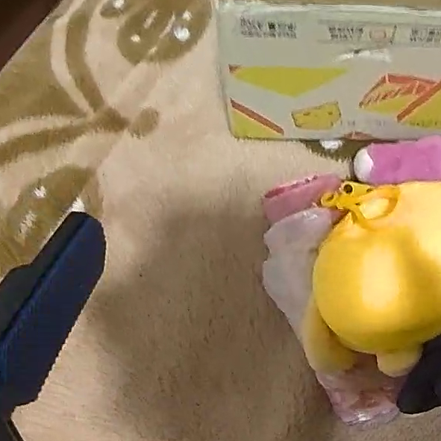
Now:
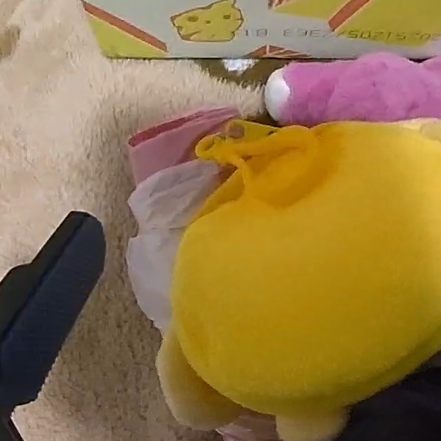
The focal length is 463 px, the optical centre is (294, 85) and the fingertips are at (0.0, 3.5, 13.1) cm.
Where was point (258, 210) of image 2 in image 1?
[366, 236]
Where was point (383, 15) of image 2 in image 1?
[432, 111]
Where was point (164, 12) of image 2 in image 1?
[288, 109]
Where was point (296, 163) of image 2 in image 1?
[387, 208]
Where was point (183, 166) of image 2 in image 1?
[307, 212]
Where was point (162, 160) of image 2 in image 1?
[291, 208]
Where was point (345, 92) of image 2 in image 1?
[409, 163]
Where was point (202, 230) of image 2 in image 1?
[331, 247]
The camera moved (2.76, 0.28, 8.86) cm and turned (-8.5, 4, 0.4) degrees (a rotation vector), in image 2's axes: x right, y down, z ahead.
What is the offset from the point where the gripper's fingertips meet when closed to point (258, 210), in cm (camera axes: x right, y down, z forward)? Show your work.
Same point in image 1: (366, 236)
Lens distortion: too large to triangulate
Depth by eye ≈ 11.6 cm
Right of the camera = (x - centre x) × depth / focal length = (258 - 294) × 11.6 / 463 = -0.9 cm
Down from the camera = (y - centre y) × depth / focal length = (210 - 85) × 11.6 / 463 = 3.1 cm
Offset = (right, down, depth) - fingertips = (-0.9, 3.1, 11.6) - (0.0, 3.5, 13.1) = (-0.9, -0.4, -1.5) cm
Between the fingers? yes
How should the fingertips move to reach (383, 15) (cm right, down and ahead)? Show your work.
Same point in image 1: (432, 111)
Lens distortion: too large to triangulate
Depth by eye ≈ 17.4 cm
Right of the camera = (x - centre x) × depth / focal length = (383 - 294) × 17.4 / 463 = 3.3 cm
Down from the camera = (y - centre y) × depth / focal length = (15 - 85) × 17.4 / 463 = -2.6 cm
Offset = (right, down, depth) - fingertips = (3.3, -2.6, 17.4) - (0.0, 3.5, 13.1) = (3.3, -6.1, 4.3) cm
Between the fingers? no
